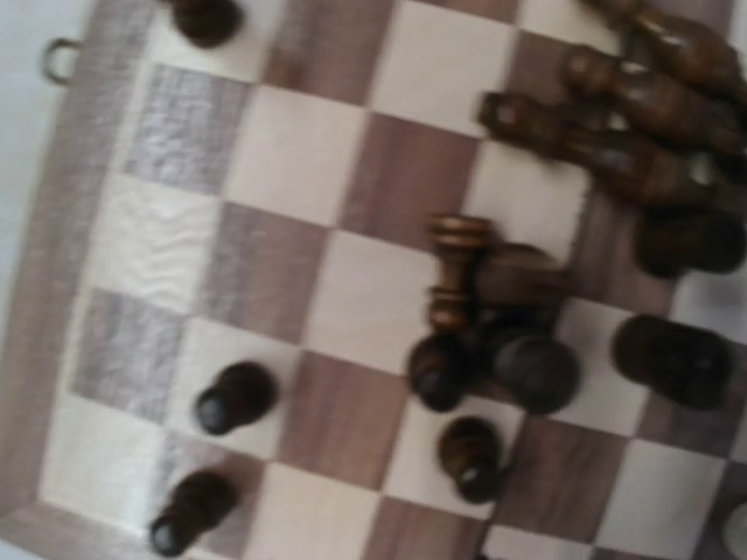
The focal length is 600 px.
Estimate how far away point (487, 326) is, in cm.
14.2
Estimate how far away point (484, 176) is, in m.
0.143
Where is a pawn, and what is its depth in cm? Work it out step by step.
Location: (203, 498)
Endpoints: (170, 498), (206, 530)
Apparent span = sqrt((206 - 170)^2 + (530 - 498)^2) = 48 px
Physical span: about 1.1 cm
Distance from the camera = focal length * physical span / apparent span = 600 * 1.1 / 48 = 13.8 cm
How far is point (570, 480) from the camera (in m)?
0.144
